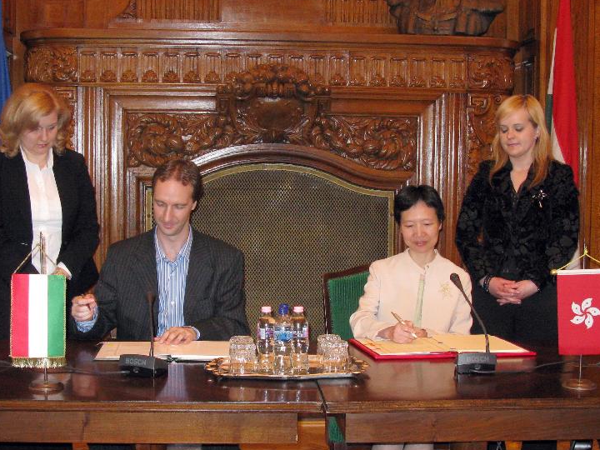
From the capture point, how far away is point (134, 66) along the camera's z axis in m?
4.16

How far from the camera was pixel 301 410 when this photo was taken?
69.6 inches

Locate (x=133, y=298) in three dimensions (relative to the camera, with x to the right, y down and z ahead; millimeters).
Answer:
(-547, 243, 2648)

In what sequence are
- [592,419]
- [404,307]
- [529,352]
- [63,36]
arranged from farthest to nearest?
[63,36] → [404,307] → [529,352] → [592,419]

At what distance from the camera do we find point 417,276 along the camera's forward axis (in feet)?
9.48

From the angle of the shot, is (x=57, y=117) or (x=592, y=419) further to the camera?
(x=57, y=117)

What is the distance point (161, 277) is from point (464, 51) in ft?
7.68

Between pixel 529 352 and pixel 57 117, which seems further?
pixel 57 117

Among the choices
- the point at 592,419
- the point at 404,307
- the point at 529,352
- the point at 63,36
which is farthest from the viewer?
the point at 63,36

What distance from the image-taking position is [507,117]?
3.15 metres

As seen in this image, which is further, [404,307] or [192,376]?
[404,307]

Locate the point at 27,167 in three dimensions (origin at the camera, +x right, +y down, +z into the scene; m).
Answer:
(-1.06, -0.22, 3.12)

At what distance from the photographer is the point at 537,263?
3041 millimetres

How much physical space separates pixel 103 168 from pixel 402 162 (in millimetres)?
1595

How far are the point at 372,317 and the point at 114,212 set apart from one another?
1963mm

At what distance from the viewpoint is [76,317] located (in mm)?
2427

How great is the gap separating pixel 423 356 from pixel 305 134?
220 centimetres

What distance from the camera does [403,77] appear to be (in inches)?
168

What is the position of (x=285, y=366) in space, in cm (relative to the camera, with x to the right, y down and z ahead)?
(-4, 36, 205)

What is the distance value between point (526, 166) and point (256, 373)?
1684mm

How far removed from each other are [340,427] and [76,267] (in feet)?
5.16

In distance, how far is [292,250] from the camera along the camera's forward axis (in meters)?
4.42

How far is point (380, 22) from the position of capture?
445cm
